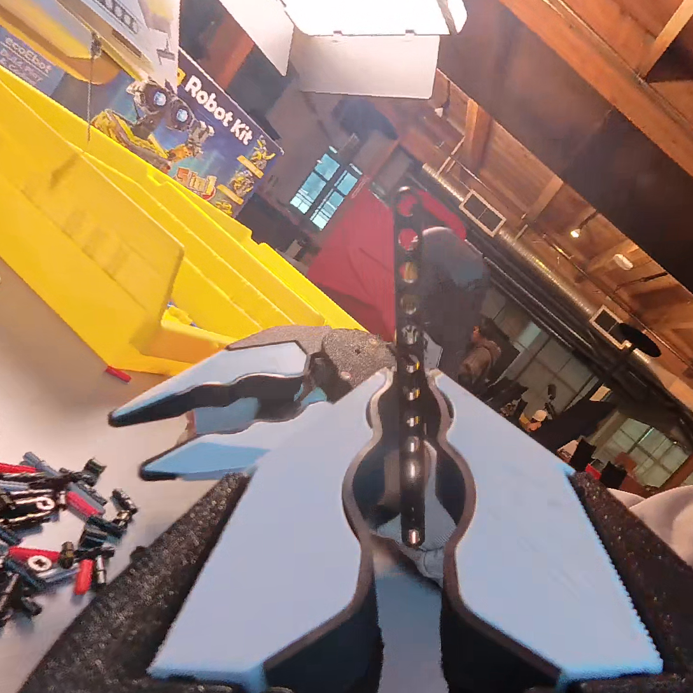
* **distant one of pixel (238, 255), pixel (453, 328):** pixel (238, 255)
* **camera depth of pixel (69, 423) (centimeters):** 30.2
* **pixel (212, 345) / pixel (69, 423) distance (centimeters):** 13.9
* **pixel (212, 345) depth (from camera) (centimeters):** 42.6
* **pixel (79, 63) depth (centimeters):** 39.6
